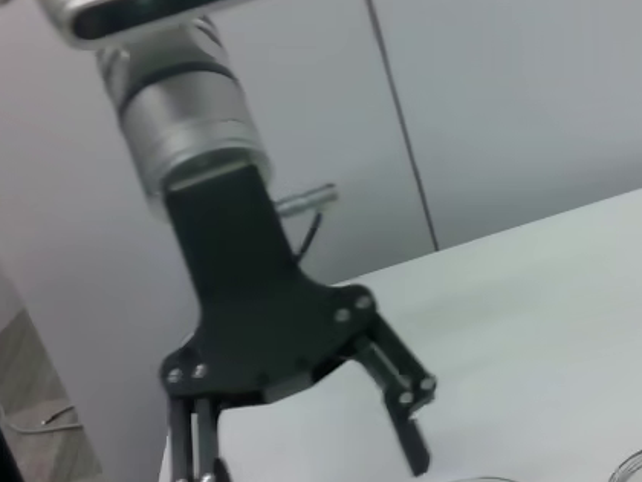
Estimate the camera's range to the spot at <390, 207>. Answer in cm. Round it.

roughly 79 centimeters

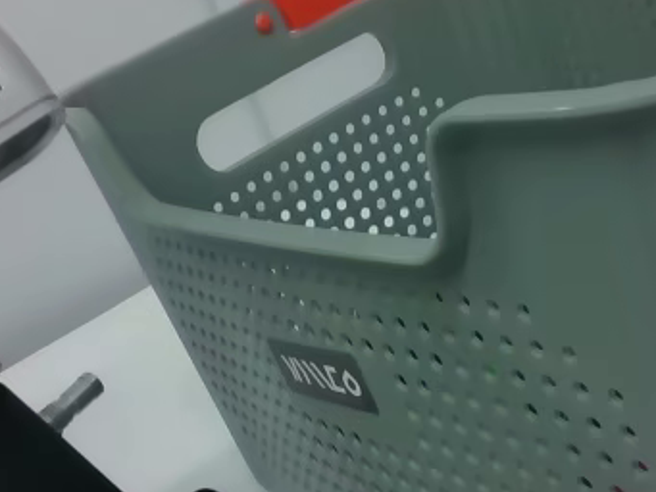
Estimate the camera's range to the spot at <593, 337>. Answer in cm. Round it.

roughly 25 centimeters

